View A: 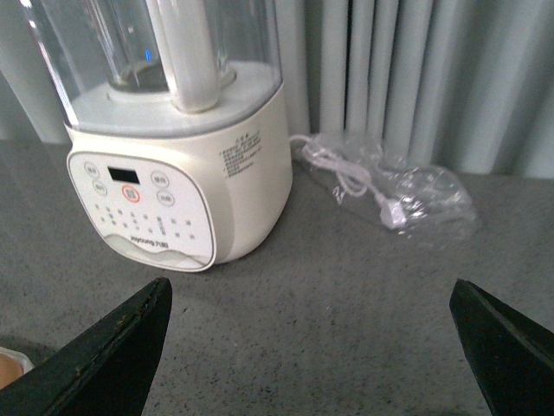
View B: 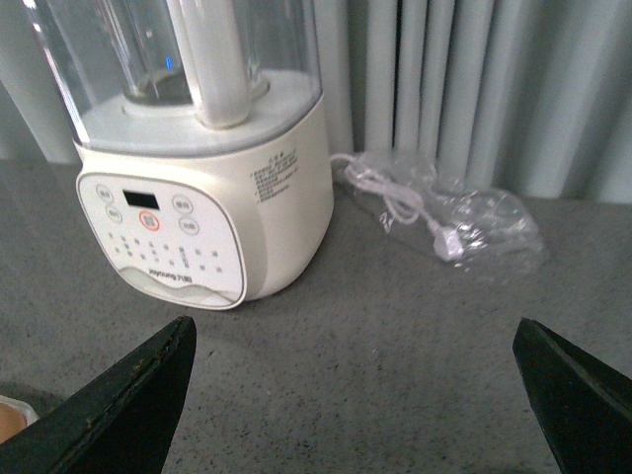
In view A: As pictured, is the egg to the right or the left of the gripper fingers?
left
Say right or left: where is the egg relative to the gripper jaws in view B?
left
